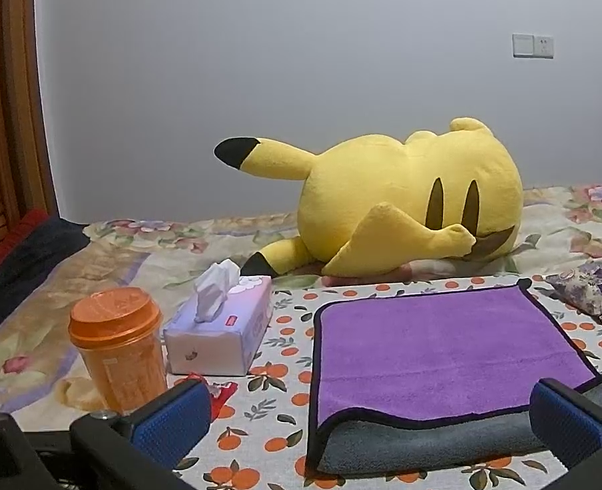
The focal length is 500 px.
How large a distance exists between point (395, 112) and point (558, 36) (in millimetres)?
738

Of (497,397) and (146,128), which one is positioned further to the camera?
(146,128)

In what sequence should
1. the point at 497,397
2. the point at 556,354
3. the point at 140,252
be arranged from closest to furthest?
1. the point at 497,397
2. the point at 556,354
3. the point at 140,252

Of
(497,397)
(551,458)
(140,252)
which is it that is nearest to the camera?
(551,458)

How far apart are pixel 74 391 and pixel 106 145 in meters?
1.573

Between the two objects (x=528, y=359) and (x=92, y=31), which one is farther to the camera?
(x=92, y=31)

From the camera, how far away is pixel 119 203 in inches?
77.71

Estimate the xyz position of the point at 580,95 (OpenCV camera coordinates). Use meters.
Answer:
(1.095, -0.621, 1.692)

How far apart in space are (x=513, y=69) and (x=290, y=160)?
1322mm

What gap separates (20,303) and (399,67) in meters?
1.509

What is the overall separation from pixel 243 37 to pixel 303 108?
359 mm

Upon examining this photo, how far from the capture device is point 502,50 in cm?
167.8

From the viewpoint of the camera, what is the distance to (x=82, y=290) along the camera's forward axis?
0.776m

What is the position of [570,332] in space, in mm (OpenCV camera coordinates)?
(321, 104, 526)

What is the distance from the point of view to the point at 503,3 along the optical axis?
1.620 m

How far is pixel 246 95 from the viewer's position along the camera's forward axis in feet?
5.932

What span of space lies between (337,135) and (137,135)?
0.796 metres

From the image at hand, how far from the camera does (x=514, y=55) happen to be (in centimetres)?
167.7

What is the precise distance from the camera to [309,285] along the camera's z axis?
0.791m

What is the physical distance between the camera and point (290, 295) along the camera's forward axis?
72.9cm

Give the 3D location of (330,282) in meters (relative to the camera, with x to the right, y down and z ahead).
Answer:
(0.047, 0.060, 0.792)

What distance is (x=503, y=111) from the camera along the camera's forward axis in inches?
68.93

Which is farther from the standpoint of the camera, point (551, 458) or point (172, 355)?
point (172, 355)
